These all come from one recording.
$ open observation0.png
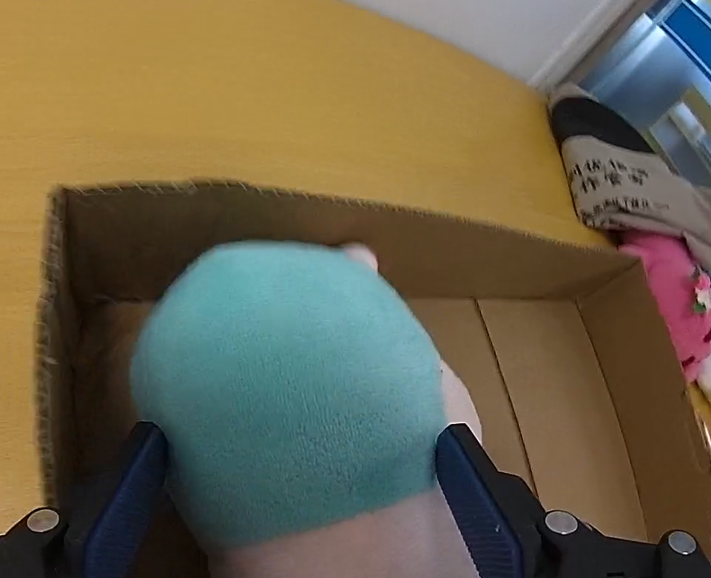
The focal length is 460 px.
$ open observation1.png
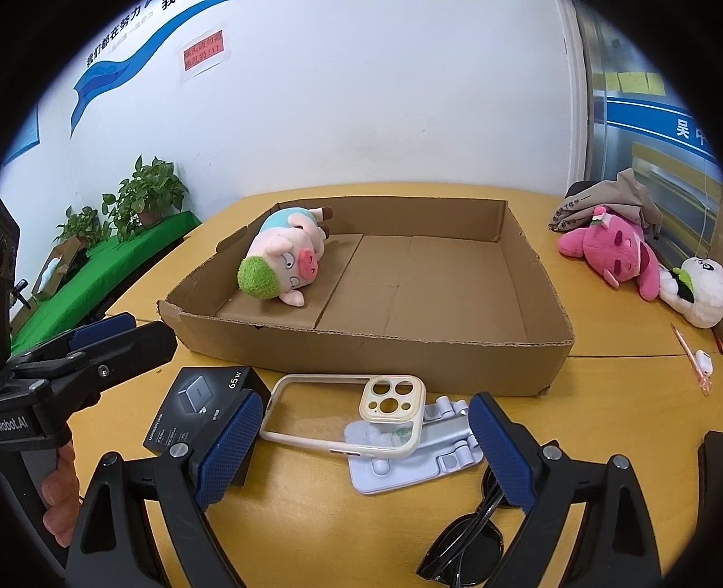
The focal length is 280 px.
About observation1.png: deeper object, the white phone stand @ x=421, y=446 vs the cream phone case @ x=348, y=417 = the cream phone case
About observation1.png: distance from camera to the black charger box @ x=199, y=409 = 0.20 m
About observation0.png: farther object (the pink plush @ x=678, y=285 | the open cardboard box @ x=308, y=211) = the pink plush
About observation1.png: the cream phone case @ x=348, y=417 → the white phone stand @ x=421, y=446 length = 0.08 m
